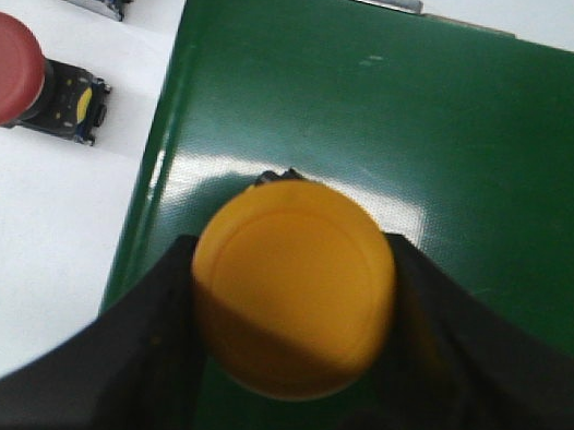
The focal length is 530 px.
- What does the yellow round-capped button measure across in centimetres? Number only.
= 3.8
- At what distance from the camera does the yellow round-capped button appear in centimetres? Number only.
= 9.9
